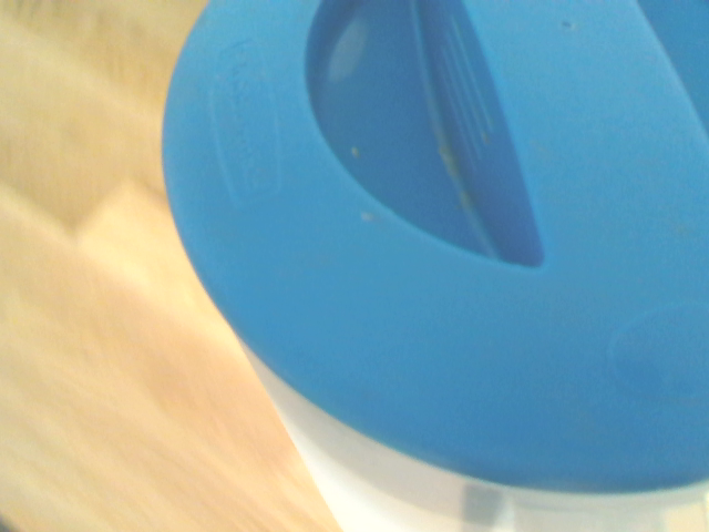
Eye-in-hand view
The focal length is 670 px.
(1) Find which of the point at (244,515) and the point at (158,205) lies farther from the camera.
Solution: the point at (158,205)
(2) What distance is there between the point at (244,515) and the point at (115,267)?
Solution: around 16.5 cm
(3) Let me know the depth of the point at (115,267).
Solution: around 41.0 cm
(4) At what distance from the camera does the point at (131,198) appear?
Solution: around 42.4 cm
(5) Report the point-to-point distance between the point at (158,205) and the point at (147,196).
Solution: around 1.0 cm
